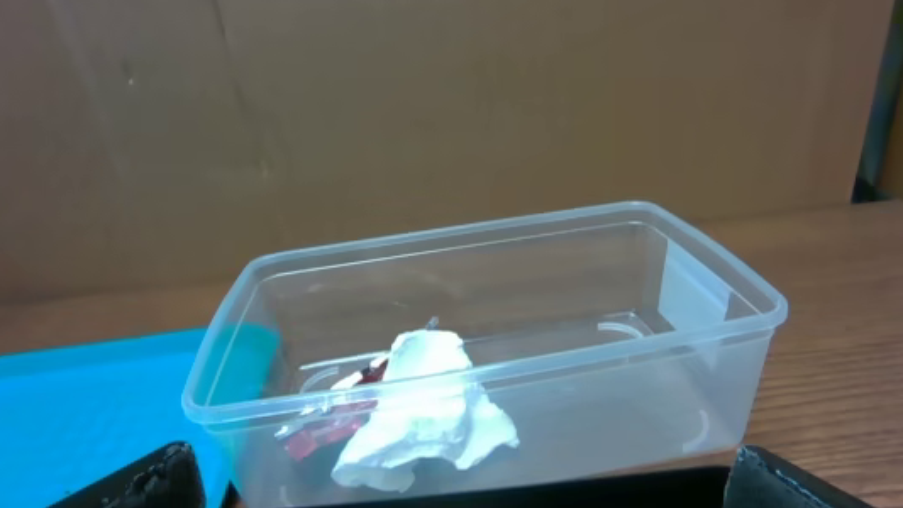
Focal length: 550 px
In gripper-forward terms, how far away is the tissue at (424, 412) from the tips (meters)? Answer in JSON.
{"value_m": 0.153}
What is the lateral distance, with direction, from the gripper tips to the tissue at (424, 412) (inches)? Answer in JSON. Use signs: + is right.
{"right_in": -0.8}
